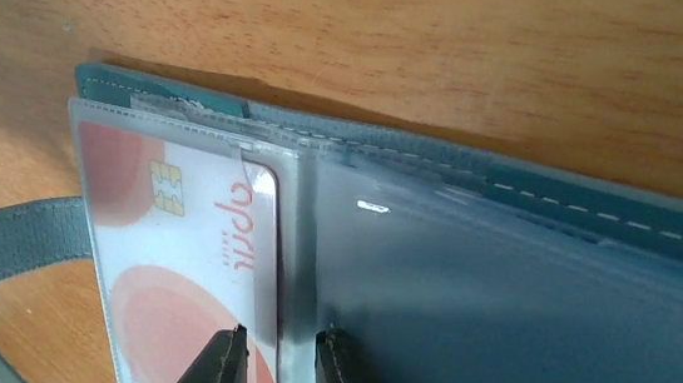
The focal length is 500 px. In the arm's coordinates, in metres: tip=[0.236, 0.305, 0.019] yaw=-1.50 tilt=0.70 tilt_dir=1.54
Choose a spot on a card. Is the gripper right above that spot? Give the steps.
Card: pixel (183, 217)
Going straight down, the gripper lands at: (288, 350)
Offset right in the image ≈ -0.026 m
Offset up in the image ≈ 0.022 m
Image right, in the arm's axes = (cos(yaw), sin(yaw)) = (cos(-1.50), sin(-1.50)) = (0.071, -0.997)
Image up, in the arm's axes = (-sin(yaw), cos(yaw)) = (0.997, 0.071)
Move = offset right × image right + offset up × image up = -0.026 × (0.071, -0.997) + 0.022 × (0.997, 0.071) = (0.020, 0.027) m
New position = tip + move = (0.236, 0.305) + (0.020, 0.027) = (0.256, 0.332) m
Distance to move = √(0.020² + 0.027²) = 0.034 m
Lined up (within 0.02 m)? 0.034 ≥ 0.02, so no
